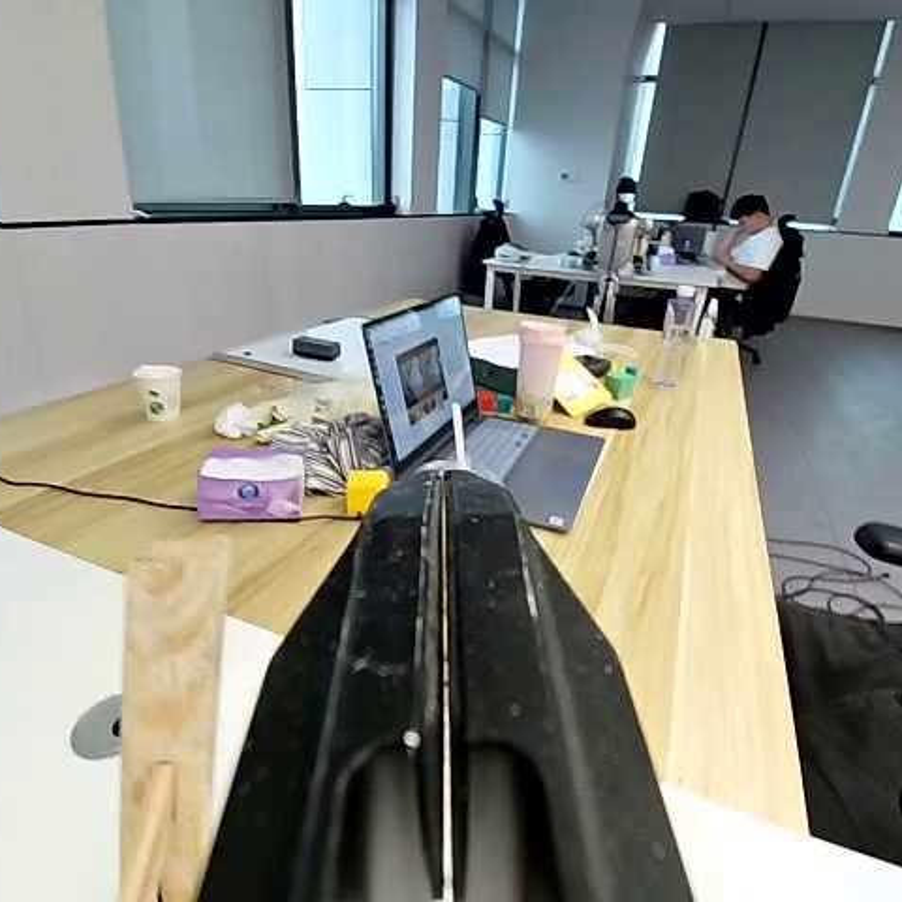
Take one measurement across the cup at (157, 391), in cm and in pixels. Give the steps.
Physical span ≈ 10.3 cm
Endpoints: (157, 365), (157, 421)
Span in the image = 421 − 365 = 56 px
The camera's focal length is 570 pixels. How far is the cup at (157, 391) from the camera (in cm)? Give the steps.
Distance = focal length × physical span / span in the image = 570 × 10.3 / 56 = 104.8 cm
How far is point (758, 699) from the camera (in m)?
0.532
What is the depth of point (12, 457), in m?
0.878
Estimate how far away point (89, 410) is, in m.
1.083
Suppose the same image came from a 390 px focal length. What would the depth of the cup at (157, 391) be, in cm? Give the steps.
Distance = focal length × physical span / span in the image = 390 × 10.3 / 56 = 71.7 cm
